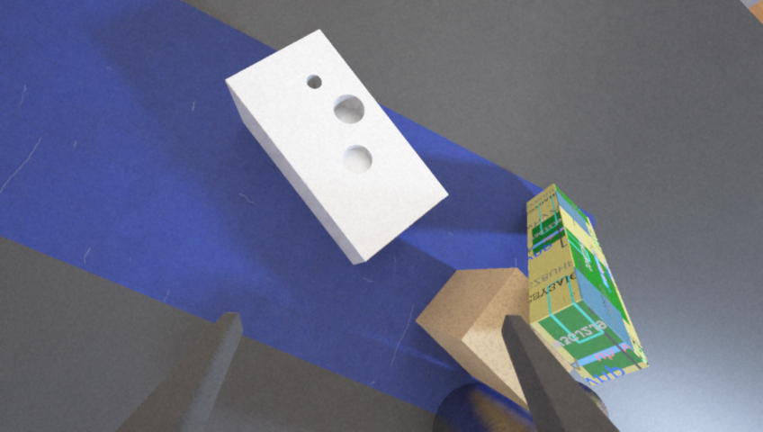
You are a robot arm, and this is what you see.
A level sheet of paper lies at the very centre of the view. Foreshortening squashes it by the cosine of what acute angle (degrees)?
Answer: 16 degrees
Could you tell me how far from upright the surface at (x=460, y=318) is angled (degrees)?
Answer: 0 degrees
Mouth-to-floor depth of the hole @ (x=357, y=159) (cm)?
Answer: 1.0 cm
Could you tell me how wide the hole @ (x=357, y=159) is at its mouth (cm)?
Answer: 2.2 cm
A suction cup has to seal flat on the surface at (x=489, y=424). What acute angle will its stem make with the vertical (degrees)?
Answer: 90 degrees
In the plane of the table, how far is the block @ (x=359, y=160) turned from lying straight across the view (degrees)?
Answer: 51 degrees
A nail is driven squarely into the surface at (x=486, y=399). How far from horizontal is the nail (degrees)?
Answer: 0 degrees
